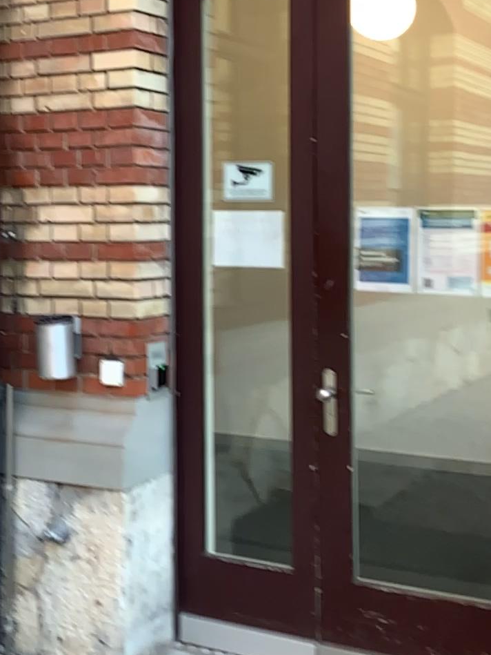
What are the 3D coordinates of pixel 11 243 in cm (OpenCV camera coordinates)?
(-90, -32, 417)

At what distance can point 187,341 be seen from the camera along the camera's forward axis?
4.24m

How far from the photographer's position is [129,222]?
3961mm

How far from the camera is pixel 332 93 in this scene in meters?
3.88

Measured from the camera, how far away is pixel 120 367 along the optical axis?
3.99 metres

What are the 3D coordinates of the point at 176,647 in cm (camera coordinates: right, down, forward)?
(-26, 118, 418)

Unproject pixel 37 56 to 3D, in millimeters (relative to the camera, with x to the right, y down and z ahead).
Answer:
(-787, -1020, 4028)

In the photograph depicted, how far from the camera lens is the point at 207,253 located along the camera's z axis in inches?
165

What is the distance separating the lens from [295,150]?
3.92 metres

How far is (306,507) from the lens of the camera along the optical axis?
4.03 m

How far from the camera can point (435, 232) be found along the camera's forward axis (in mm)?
3804

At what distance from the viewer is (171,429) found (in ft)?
13.9
